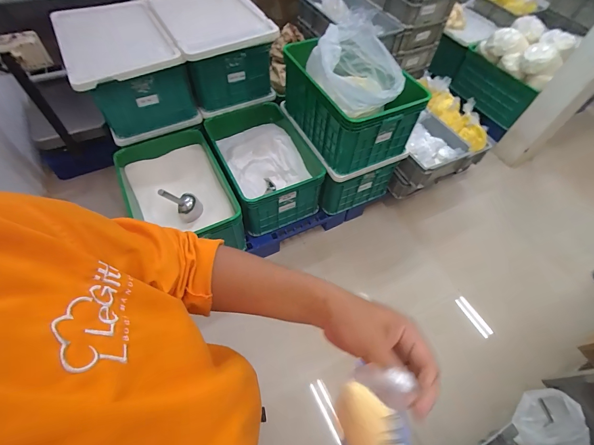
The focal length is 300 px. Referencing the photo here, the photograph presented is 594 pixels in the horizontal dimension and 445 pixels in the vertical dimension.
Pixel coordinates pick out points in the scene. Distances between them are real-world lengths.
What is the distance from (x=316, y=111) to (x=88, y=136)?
131.7 centimetres

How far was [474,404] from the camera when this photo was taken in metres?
1.301

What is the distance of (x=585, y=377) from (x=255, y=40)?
1.869 m

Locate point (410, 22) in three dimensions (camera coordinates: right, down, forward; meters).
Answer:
(0.696, -1.225, 1.825)

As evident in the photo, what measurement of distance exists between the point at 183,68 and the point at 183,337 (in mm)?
1320

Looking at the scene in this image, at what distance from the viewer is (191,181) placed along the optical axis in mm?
1569

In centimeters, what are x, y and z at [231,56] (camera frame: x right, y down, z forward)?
(-30.4, -77.3, 138.3)

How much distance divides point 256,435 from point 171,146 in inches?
59.64

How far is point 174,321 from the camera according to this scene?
319 millimetres

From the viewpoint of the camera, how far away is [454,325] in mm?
1528

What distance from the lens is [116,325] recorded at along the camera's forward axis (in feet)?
0.790

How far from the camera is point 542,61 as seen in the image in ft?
6.614

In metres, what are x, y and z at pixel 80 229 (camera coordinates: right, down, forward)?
(-0.192, 0.006, 0.265)

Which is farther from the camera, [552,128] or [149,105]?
[552,128]

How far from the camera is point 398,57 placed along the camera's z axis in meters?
1.988

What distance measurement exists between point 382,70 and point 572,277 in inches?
64.68

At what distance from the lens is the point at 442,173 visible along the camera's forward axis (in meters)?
1.638

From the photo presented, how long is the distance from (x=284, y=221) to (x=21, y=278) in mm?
1378

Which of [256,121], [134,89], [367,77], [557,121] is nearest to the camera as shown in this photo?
[134,89]

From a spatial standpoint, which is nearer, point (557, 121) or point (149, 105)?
point (149, 105)

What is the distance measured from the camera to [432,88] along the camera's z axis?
193.8 centimetres

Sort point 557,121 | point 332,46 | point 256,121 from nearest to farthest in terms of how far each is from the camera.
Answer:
point 332,46, point 256,121, point 557,121

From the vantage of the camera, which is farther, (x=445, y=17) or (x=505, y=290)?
(x=445, y=17)
